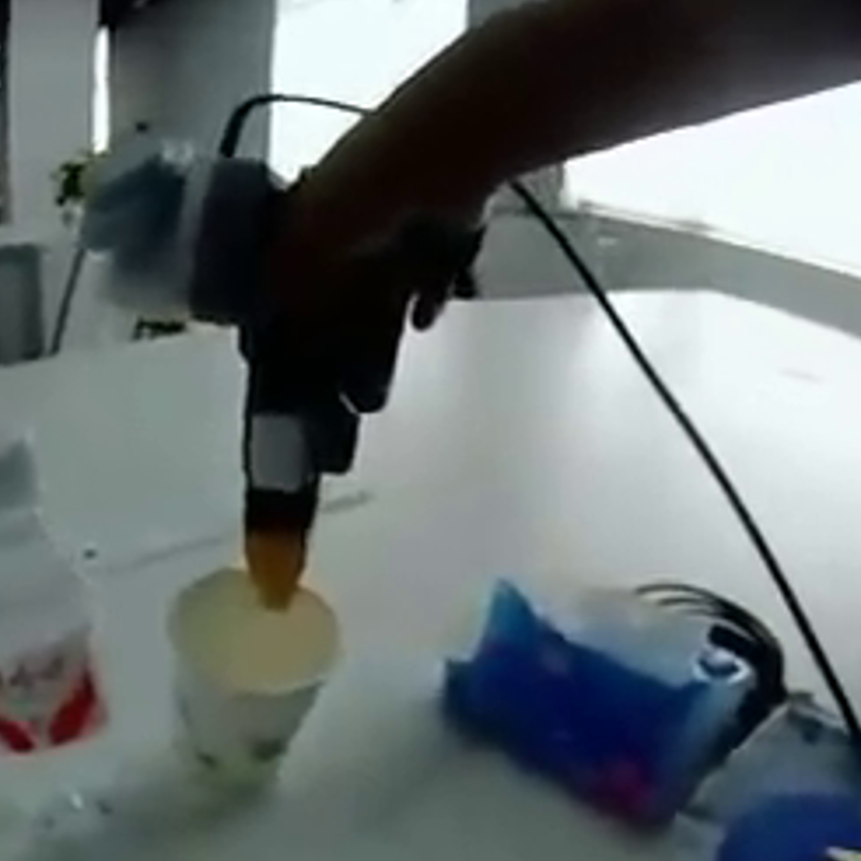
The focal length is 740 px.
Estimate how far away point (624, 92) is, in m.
0.19
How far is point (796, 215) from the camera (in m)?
2.27
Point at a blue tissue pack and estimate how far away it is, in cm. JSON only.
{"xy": [617, 733], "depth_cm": 33.2}
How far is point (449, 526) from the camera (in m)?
0.56
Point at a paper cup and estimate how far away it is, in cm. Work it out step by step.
Pixel: (253, 663)
Opposite edges: (168, 630), (310, 707)
Apparent size = √((310 − 168)² + (707 − 630)²) = 162 px
True size ≈ 6.5 cm
Depth = focal length × true size ÷ apparent size = 740 × 6.5 ÷ 162 = 29.7 cm
